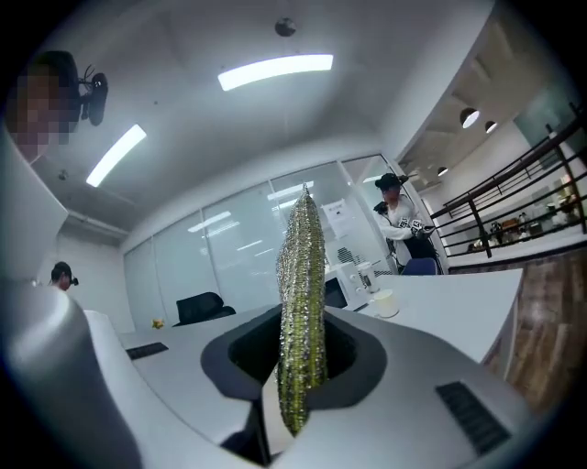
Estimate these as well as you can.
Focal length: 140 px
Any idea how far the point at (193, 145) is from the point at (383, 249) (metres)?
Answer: 3.07
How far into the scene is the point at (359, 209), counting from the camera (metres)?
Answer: 1.85
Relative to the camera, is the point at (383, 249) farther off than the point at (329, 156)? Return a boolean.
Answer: false
